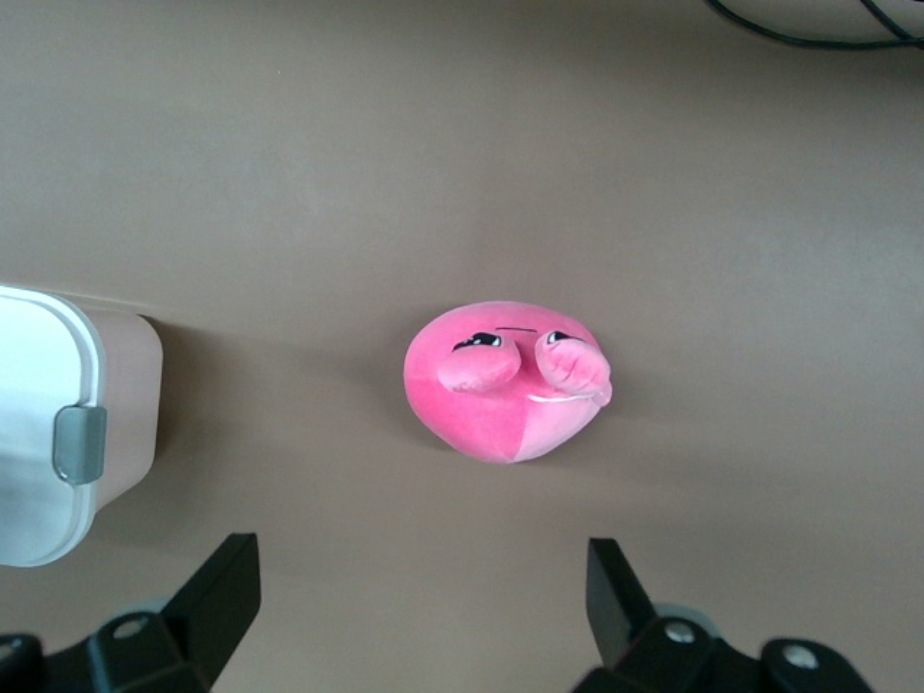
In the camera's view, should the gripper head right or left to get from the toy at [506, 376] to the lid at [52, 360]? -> left
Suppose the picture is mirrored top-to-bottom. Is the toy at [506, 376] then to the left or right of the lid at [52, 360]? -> right
